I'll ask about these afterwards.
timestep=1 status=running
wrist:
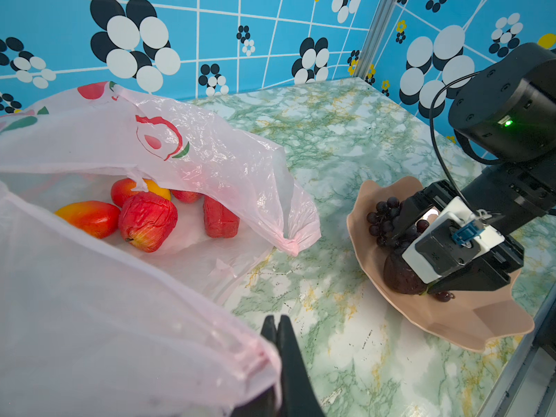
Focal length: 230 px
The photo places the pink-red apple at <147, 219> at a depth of 29.1 centimeters.
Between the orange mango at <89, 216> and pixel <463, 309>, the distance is 49.8 centimeters.
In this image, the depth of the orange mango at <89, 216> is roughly 27.8 centimeters.
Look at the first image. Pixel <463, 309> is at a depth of 33.3 centimeters.
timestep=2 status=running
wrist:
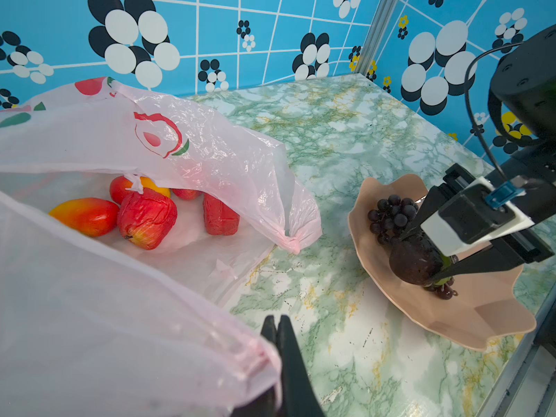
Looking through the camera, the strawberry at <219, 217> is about 32.5 centimeters away.
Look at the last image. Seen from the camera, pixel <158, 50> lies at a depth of 49.2 centimeters.
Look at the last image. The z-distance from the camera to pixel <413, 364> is 30.2 centimeters.
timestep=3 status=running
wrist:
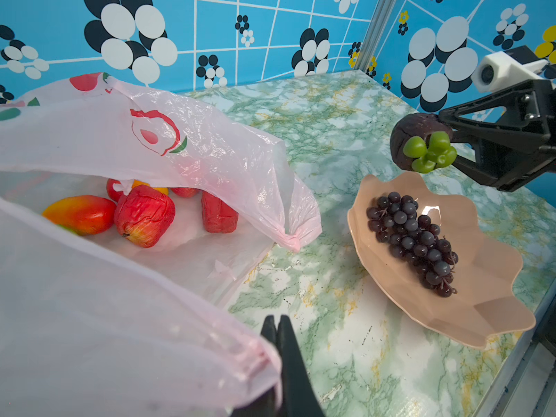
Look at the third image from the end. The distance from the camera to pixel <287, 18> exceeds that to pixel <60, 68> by 16.7 centimeters.
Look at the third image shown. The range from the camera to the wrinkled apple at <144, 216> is 28.8 centimeters.
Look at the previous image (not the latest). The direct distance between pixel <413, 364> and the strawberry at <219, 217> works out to 30.1 centimeters.
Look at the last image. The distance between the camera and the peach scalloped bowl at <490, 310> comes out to 31.3 centimeters.
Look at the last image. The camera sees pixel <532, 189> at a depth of 59.7 centimeters.
